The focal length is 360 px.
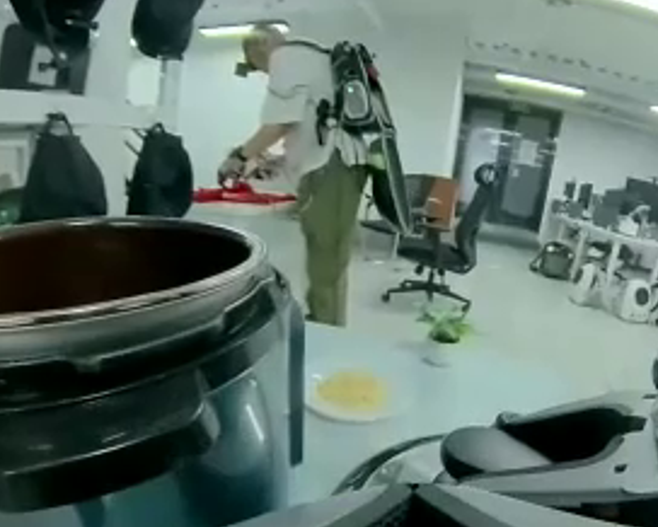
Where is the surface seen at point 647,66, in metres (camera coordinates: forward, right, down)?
(2.963, 3.446, -2.405)

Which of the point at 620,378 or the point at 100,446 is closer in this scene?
the point at 100,446

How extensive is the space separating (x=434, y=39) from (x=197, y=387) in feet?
15.15

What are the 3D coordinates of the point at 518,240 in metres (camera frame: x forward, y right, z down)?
(4.562, 2.570, -0.361)

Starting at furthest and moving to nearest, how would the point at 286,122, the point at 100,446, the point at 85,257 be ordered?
the point at 286,122 → the point at 85,257 → the point at 100,446

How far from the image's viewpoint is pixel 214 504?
0.15 metres

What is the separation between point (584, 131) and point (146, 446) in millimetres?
5607

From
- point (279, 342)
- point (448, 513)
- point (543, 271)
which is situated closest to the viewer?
point (448, 513)

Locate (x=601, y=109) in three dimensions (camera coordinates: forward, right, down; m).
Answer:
(3.960, 3.561, -2.223)

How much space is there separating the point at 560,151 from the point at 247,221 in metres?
4.65

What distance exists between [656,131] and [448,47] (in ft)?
10.45

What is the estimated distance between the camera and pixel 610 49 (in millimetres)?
2973

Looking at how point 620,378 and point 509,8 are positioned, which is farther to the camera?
point 509,8

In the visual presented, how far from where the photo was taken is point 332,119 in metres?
1.27

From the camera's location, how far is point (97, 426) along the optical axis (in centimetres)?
10.7

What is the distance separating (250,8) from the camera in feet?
13.31

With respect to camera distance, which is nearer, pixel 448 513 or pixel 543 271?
pixel 448 513

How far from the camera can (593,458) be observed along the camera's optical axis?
4.82 inches

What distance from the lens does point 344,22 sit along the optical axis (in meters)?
3.93

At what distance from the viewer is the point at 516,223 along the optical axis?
15.179 feet

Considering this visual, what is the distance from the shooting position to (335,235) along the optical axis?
1432 millimetres

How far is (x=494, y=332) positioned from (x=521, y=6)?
3.07 meters

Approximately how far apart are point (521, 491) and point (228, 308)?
0.522 ft
